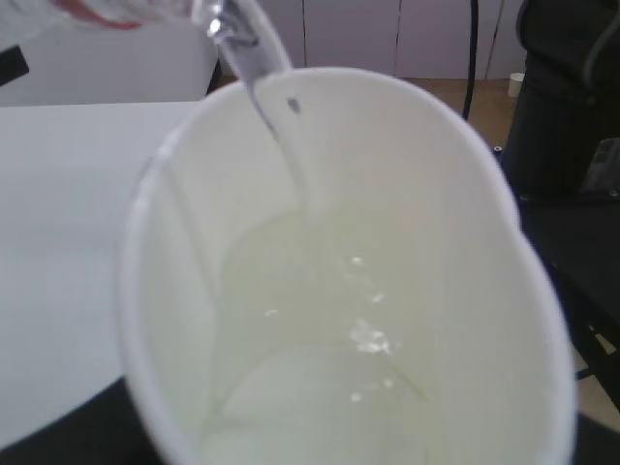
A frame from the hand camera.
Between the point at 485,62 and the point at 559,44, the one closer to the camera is the point at 559,44.
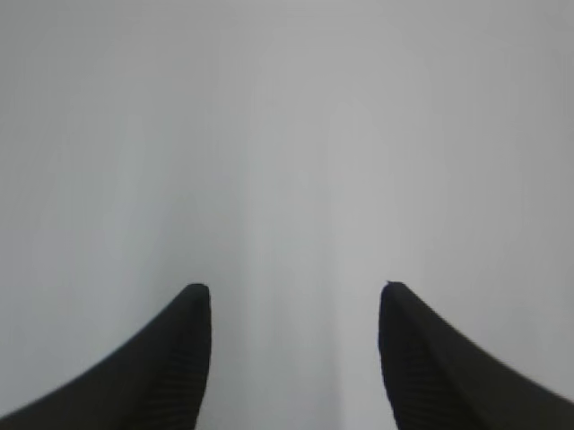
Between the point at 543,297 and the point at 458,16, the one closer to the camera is the point at 543,297.
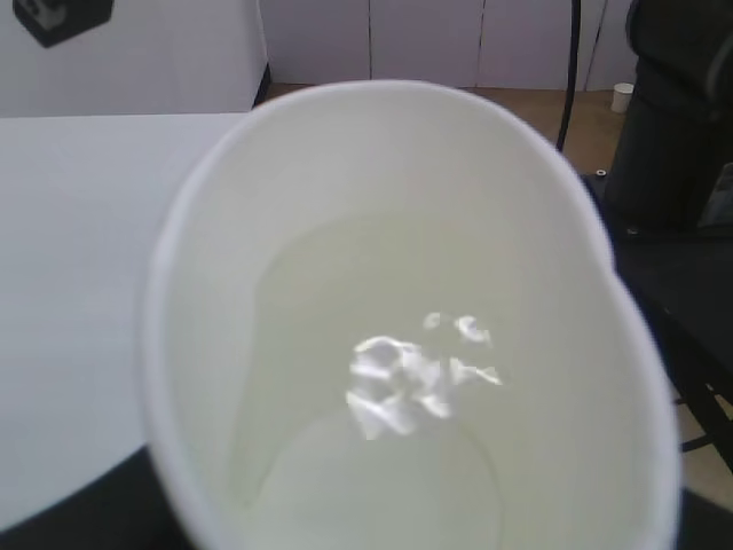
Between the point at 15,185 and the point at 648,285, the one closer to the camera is the point at 648,285.
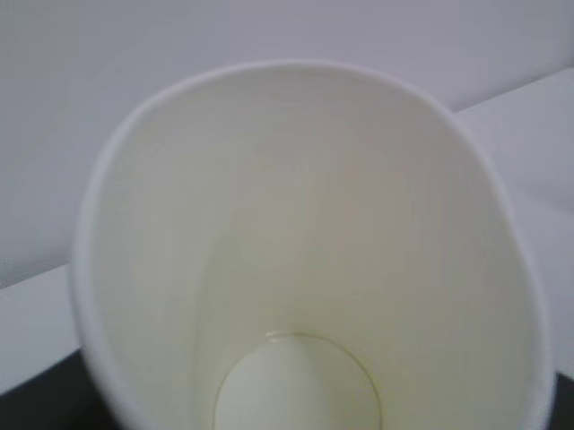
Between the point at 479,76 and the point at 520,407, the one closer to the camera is the point at 520,407.
